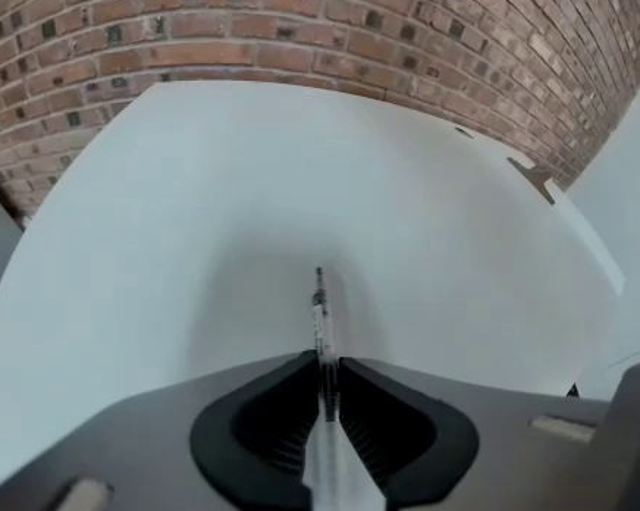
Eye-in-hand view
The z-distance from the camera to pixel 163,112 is 24.7 centimeters.
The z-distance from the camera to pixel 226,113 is 26.9 centimeters.
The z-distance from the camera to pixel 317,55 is 37.4 centimeters.
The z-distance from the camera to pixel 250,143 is 23.2 centimeters.
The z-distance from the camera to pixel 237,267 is 14.1 centimeters.
